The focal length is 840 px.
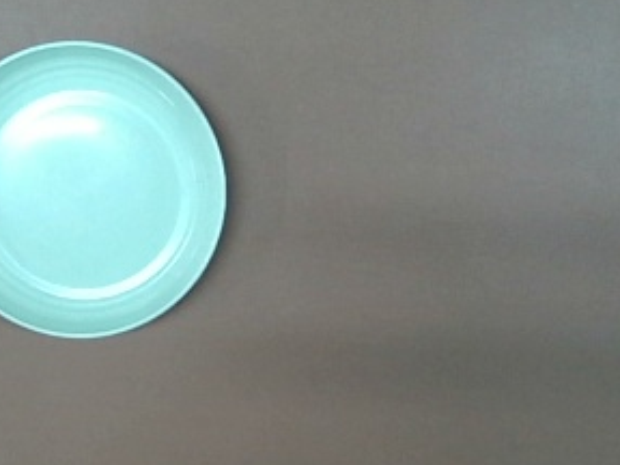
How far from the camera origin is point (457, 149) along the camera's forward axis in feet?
1.964

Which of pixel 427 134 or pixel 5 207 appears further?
pixel 427 134

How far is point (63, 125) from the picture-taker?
0.553 metres

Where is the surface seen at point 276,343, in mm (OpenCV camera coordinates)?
(-25, 80, 599)

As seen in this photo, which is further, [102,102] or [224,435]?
[224,435]

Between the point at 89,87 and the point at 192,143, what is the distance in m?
0.079

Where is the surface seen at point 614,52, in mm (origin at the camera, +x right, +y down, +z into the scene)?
(202, -120, 604)

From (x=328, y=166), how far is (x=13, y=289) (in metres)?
0.234

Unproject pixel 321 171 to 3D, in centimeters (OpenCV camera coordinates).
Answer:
(0.7, -4.2, 58.7)

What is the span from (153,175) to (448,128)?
204mm

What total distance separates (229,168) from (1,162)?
157 millimetres

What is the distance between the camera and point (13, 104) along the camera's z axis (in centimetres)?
54.4

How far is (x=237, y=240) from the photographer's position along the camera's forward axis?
585 mm

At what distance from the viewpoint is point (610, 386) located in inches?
25.12

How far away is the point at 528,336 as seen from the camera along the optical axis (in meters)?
0.624

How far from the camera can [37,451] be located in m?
0.585

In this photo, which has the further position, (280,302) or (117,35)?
(280,302)

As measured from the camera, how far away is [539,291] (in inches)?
24.43

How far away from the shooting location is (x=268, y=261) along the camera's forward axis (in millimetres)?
590

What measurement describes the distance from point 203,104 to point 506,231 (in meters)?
0.230

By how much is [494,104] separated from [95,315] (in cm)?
30.9
